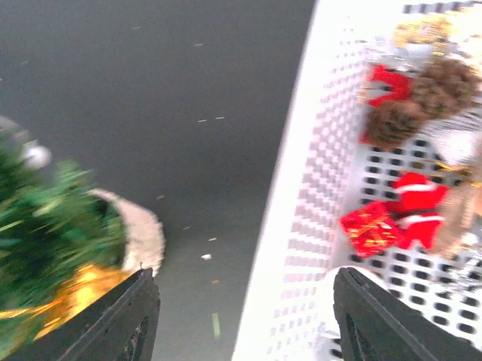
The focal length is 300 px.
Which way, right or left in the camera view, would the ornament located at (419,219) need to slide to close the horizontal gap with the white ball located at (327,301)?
Left.
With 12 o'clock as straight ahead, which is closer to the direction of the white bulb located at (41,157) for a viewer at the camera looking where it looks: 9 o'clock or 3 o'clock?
9 o'clock.
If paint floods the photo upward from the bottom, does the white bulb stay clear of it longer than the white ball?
Yes.
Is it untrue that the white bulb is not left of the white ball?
Yes.
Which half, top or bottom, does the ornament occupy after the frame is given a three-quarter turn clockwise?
Top.
